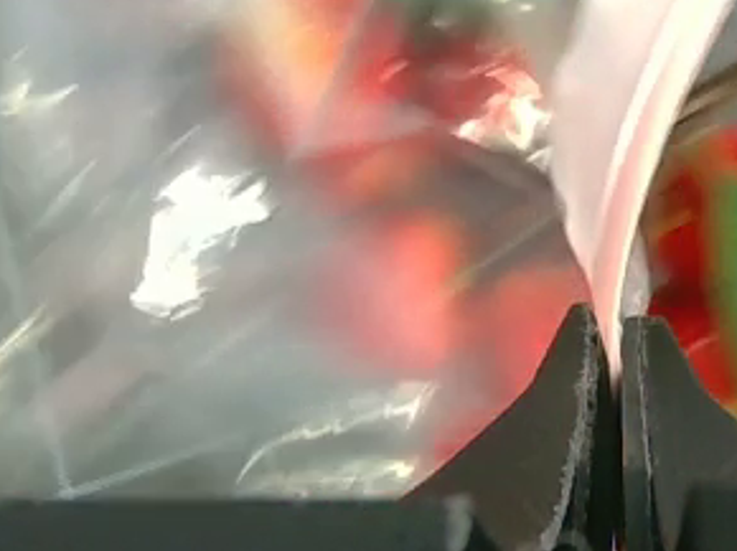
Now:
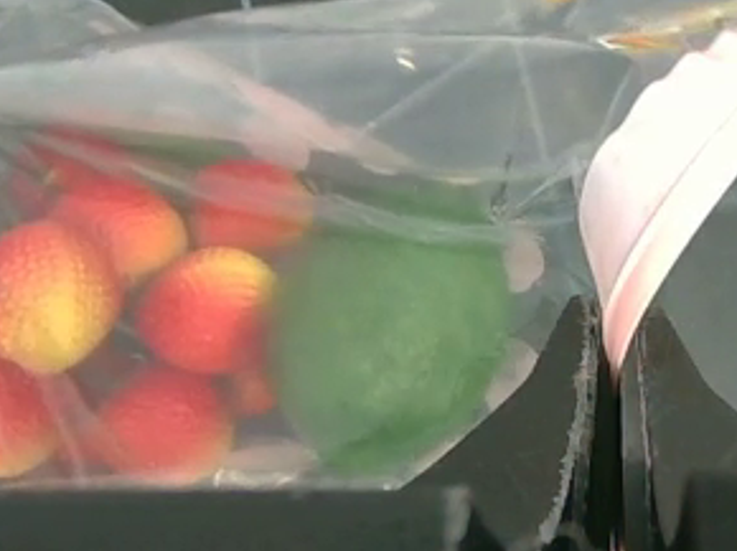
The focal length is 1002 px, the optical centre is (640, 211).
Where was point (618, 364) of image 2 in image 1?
on the gripper
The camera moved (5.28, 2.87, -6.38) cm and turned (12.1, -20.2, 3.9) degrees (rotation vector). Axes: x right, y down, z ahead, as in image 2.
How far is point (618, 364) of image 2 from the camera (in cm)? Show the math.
In image 1: it moves with the camera, so can't triangulate
Depth by eye ≈ 12.0 cm
